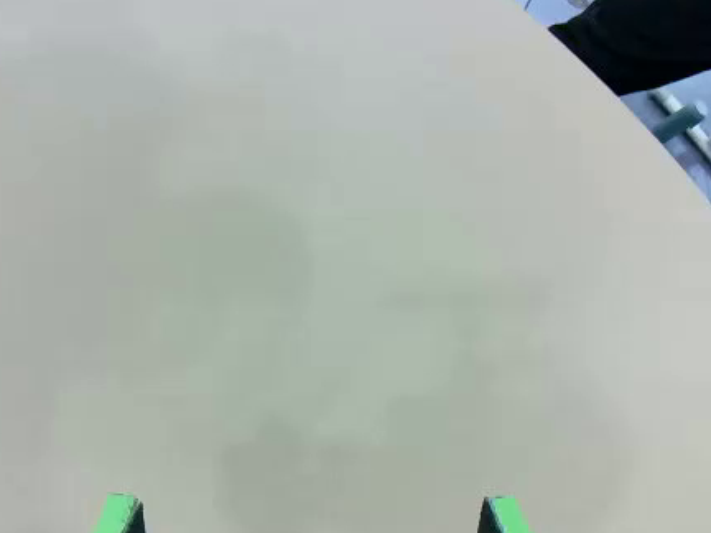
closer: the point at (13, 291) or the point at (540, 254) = The point at (13, 291)
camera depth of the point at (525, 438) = 279 millimetres
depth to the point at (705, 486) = 306 millimetres
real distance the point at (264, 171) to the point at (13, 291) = 127 millimetres
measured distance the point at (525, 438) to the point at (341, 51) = 220 millimetres
